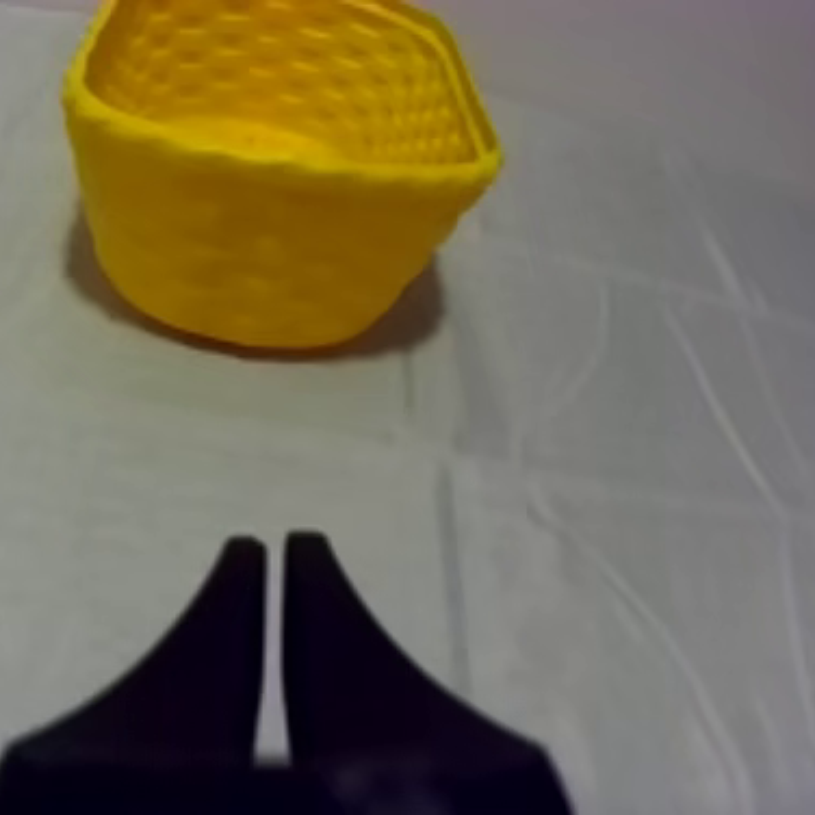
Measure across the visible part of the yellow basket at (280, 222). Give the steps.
Real span ≈ 16.1 cm
Opposite edges: (79, 174), (493, 174)
Span in pixels = 493 - 79 = 414 px
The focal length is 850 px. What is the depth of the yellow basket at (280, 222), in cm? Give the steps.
Depth = focal length · real span / span in pixels = 850 · 16.1 / 414 = 33.1 cm
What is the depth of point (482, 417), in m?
0.376
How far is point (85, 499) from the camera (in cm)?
30.0
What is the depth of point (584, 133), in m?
0.609
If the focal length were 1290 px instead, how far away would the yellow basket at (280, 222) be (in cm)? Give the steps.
Depth = focal length · real span / span in pixels = 1290 · 16.1 / 414 = 50.2 cm
